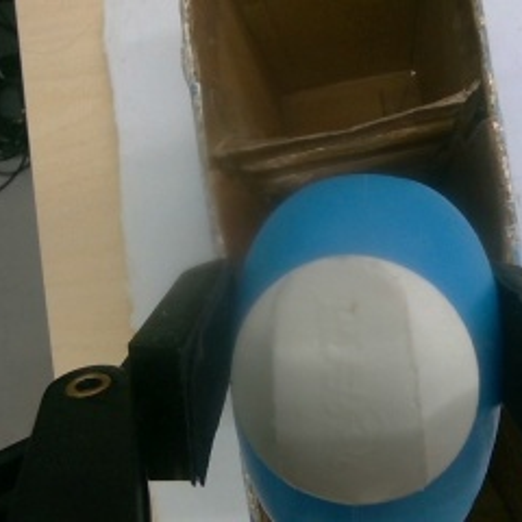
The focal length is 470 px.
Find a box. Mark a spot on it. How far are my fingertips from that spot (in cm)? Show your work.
Where the fingertips would meet: pixel (354, 288), depth ~ 11.2 cm
Box: pixel (340, 85), depth ~ 32.8 cm
Ahead = object depth - fingertip depth = 32.8 - 11.2 = 21.6 cm
Right of the fingertips ~ 1.1 cm
Down from the fingertips ~ -12.9 cm
Straight-line distance = sqrt(ahead**2 + right**2 + down**2) = sqrt(21.6**2 + 1.1**2 + (-12.9)**2) = 25.2 cm
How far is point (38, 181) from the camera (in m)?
0.381
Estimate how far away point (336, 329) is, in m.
0.071
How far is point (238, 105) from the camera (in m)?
0.217
